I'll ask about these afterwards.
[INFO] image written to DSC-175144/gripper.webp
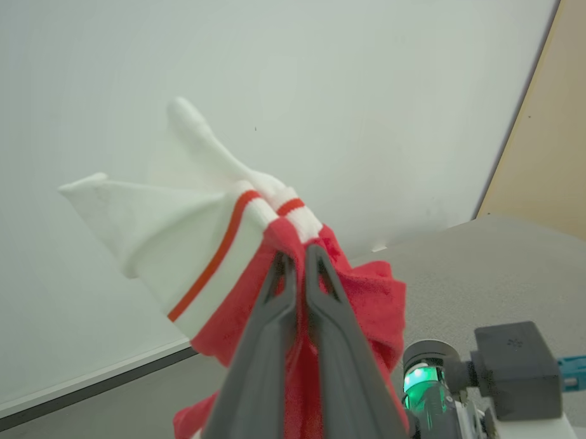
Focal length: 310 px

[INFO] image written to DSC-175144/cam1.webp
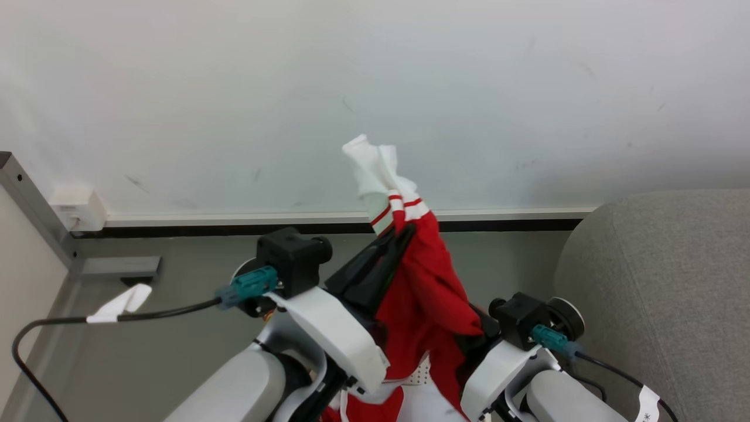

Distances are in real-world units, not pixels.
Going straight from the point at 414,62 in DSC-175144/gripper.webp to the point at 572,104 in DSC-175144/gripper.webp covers 68.4 centimetres.
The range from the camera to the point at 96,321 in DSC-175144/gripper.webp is 61.8 centimetres.
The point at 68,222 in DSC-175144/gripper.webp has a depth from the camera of 52.8 centimetres.
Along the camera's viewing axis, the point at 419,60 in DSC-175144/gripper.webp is 91.2 centimetres out.
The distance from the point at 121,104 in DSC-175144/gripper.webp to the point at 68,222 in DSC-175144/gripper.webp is 22.2 centimetres.
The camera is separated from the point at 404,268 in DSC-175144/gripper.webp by 70.9 centimetres.
